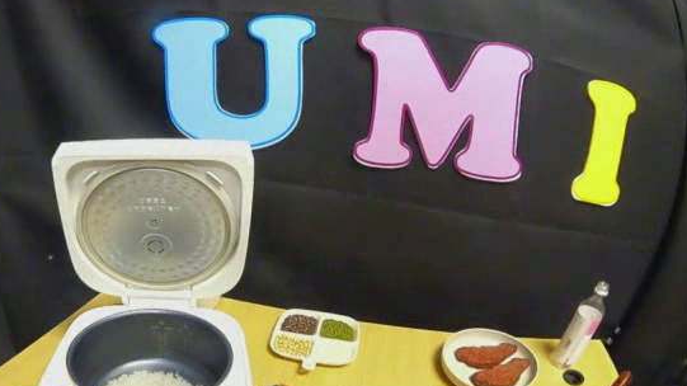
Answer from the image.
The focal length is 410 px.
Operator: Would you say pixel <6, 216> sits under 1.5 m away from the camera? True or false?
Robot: True.
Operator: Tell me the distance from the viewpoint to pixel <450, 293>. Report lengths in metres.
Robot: 0.874
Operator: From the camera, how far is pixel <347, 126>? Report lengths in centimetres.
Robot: 77.9
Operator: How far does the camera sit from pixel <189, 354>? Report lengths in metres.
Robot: 0.510
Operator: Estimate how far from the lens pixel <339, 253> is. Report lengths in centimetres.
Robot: 85.2
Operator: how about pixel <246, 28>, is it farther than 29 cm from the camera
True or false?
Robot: True.
